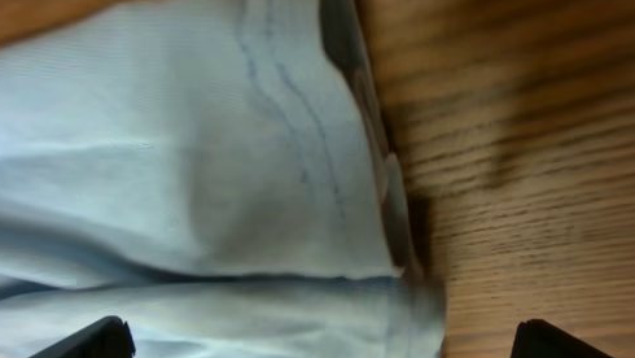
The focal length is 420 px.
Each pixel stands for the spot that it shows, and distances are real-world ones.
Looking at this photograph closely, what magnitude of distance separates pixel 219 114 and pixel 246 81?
0.014 m

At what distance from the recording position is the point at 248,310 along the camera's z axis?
13.8 centimetres

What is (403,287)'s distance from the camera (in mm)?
129

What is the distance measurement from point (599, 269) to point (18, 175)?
0.187 meters

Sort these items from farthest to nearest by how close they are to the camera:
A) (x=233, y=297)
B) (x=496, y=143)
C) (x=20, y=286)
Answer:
(x=20, y=286) → (x=233, y=297) → (x=496, y=143)

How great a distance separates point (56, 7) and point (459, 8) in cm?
10.4

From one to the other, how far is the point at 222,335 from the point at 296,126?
0.079 m

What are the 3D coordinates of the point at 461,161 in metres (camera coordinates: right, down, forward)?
(0.039, -0.005, 0.112)

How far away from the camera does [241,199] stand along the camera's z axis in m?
0.126

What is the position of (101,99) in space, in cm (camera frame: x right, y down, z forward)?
(-6.0, -2.2, 11.7)

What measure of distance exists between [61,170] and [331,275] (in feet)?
0.305

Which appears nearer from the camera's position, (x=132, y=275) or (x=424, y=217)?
(x=424, y=217)

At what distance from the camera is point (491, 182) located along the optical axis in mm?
114

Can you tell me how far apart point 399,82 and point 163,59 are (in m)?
0.059

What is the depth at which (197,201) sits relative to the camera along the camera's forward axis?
0.421ft

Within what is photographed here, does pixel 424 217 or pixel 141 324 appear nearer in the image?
pixel 424 217

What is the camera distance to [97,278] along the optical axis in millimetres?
153

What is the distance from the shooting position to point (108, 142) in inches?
4.92

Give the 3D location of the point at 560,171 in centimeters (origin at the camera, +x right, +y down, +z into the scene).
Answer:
(6.2, -0.2, 10.7)

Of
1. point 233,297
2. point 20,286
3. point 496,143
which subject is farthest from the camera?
point 20,286

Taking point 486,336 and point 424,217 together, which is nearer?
point 424,217

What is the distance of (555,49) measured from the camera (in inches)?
3.56

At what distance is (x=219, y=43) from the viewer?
10.1 cm
